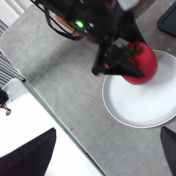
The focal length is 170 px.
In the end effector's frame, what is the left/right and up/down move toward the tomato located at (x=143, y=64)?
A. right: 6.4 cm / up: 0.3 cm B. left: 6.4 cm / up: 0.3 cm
A. right: 6.4 cm / up: 0.3 cm
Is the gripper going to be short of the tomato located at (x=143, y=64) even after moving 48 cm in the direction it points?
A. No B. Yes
A. No
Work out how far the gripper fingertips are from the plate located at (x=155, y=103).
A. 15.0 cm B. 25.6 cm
B. 25.6 cm
